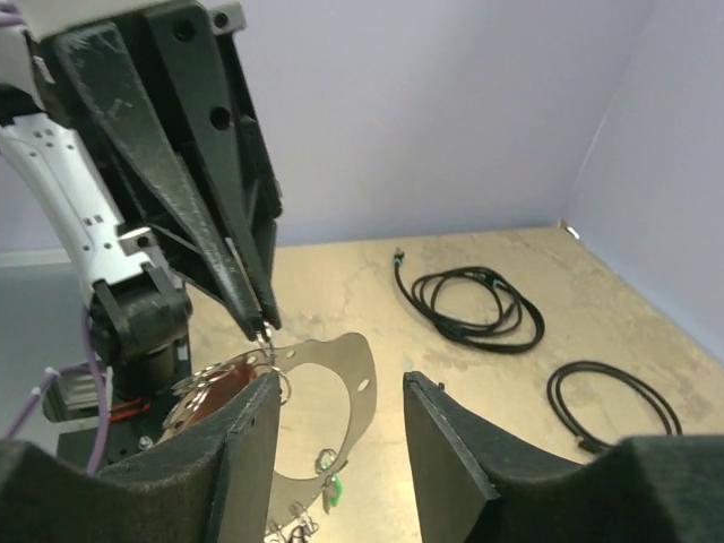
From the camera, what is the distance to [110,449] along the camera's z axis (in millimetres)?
464

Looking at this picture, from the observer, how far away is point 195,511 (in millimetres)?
67

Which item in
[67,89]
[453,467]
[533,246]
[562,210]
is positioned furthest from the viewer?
[562,210]

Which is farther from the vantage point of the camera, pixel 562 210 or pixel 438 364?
pixel 562 210

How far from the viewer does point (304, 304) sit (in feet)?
2.284

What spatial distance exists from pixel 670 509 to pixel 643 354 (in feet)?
2.523

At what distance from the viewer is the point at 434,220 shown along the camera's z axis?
0.911 m

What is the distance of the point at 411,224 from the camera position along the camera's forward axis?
2.946 ft

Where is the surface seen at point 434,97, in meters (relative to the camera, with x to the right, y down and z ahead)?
(0.113, -0.269, 0.768)

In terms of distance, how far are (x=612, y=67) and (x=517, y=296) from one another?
43.7 cm

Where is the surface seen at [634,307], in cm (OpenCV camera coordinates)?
(43.3, 5.7, 78.8)

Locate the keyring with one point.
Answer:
(284, 387)

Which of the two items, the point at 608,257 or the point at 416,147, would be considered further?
the point at 608,257

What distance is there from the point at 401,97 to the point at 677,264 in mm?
511

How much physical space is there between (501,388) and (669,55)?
594 millimetres

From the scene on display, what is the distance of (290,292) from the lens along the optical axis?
71.4 centimetres

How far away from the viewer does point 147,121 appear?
176mm

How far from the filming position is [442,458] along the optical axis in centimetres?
9.2
